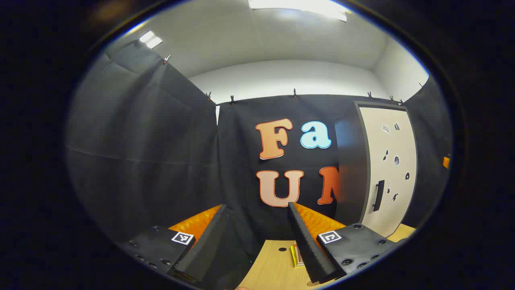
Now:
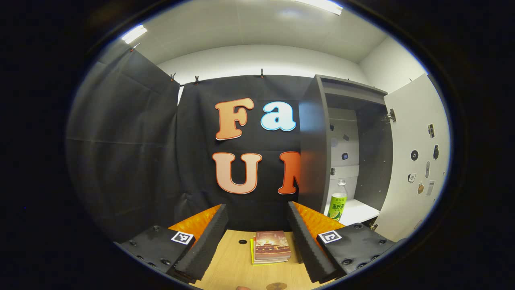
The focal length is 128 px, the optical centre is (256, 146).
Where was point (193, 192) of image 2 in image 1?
[235, 207]
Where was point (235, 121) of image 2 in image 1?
[277, 141]
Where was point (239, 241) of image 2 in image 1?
[279, 249]
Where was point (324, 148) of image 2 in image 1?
[363, 166]
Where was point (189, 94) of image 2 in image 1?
[227, 113]
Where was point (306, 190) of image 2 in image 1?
[343, 200]
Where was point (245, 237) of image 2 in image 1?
[284, 245]
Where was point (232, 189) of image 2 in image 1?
[275, 203]
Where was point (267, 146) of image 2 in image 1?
[308, 162]
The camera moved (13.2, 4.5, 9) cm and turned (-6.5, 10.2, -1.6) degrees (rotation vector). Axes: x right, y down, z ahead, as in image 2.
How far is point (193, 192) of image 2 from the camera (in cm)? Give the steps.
Same point in image 1: (235, 207)
Lens distortion: too large to triangulate
Depth ≈ 81.9 cm
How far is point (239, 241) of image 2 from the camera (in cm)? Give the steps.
Same point in image 1: (279, 249)
Lens distortion: too large to triangulate
Depth ≈ 61.8 cm
